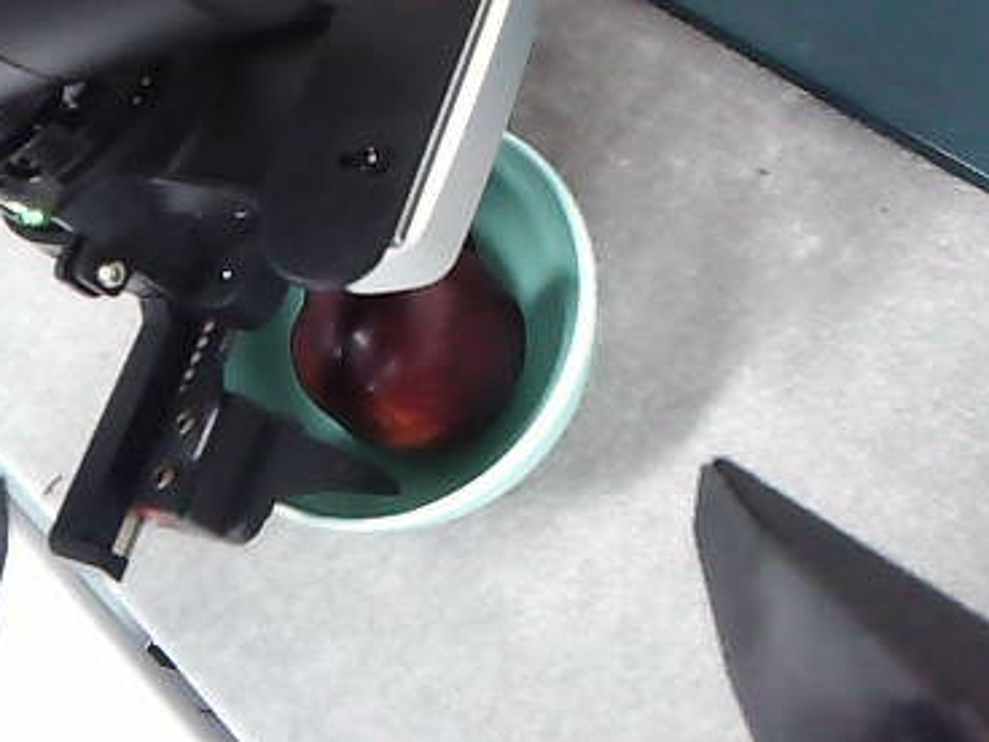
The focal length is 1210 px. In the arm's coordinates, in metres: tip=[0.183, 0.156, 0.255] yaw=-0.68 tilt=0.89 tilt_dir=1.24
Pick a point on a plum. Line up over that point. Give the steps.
Plum: pixel (409, 356)
Spot straight below the gripper: (687, 689)
Gap right in the picture ~ -0.051 m
Gap up in the picture ~ 0.074 m
Picture right, in the arm's axes = (cos(yaw), sin(yaw)) = (cos(-0.68), sin(-0.68)) = (0.778, -0.629)
Picture up, in the arm's axes = (-sin(yaw), cos(yaw)) = (0.629, 0.778)
Move = gap right * picture right + gap up * picture up = -0.051 * (0.778, -0.629) + 0.074 * (0.629, 0.778) = (0.007, 0.090) m
Goal = tip + move = (0.183, 0.156) + (0.007, 0.090) = (0.190, 0.246) m
Distance to move = sqrt(0.007**2 + 0.090**2) = 0.090 m
Lined up before the move (within 0.02 m)? 0.090 >= 0.02, so no
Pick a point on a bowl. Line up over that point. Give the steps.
Bowl: pixel (560, 299)
Spot straight below the gripper: (687, 689)
Gap right in the picture ~ -0.014 m
Gap up in the picture ~ 0.090 m
Picture right, in the arm's axes = (cos(yaw), sin(yaw)) = (cos(-0.68), sin(-0.68)) = (0.778, -0.629)
Picture up, in the arm's axes = (-sin(yaw), cos(yaw)) = (0.629, 0.778)
Move = gap right * picture right + gap up * picture up = -0.014 * (0.778, -0.629) + 0.090 * (0.629, 0.778) = (0.046, 0.079) m
Goal = tip + move = (0.183, 0.156) + (0.046, 0.079) = (0.229, 0.235) m
Distance to move = sqrt(0.046**2 + 0.079**2) = 0.091 m
Lined up before the move (within 0.02 m)? 0.091 >= 0.02, so no
